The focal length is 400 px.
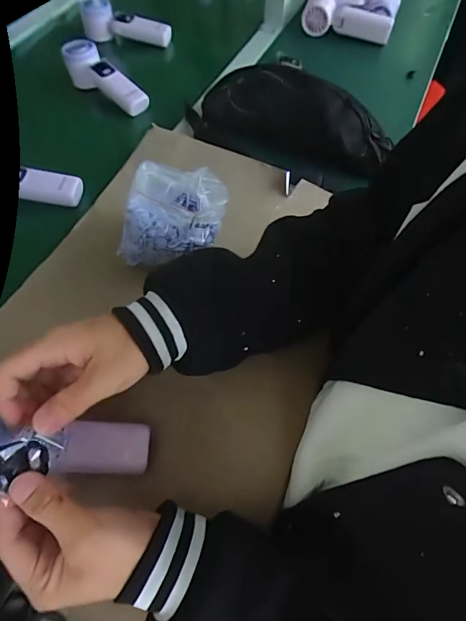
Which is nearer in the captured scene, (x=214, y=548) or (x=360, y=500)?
(x=360, y=500)

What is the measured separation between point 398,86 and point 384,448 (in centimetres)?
106.6

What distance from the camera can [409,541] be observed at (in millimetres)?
210

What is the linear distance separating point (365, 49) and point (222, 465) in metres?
0.887

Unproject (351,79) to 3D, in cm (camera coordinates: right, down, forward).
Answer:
(28.8, -56.0, 96.3)

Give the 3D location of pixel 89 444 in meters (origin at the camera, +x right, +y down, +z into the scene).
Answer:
(-0.121, 0.112, 0.334)

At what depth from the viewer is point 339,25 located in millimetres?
757

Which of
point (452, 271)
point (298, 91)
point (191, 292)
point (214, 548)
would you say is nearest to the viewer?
point (452, 271)

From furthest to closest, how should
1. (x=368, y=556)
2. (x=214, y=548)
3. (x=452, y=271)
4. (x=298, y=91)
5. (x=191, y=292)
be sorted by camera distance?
(x=298, y=91) → (x=191, y=292) → (x=214, y=548) → (x=368, y=556) → (x=452, y=271)

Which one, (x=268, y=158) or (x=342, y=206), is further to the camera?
(x=268, y=158)

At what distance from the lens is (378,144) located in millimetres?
555

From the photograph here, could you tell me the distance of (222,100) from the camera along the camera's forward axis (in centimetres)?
61.2

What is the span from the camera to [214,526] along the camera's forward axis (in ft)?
0.980

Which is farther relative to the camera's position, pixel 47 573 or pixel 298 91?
pixel 298 91

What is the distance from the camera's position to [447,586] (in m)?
0.188

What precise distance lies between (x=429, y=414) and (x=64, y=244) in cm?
46.2

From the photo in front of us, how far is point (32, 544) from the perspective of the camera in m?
0.261

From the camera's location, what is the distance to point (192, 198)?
447 mm

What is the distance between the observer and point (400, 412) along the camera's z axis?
9.02 inches

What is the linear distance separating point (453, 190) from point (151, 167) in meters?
0.324

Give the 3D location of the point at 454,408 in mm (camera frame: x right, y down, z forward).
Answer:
(109, 48, 196)

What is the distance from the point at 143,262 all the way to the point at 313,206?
241mm

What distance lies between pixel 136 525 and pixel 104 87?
0.639 meters
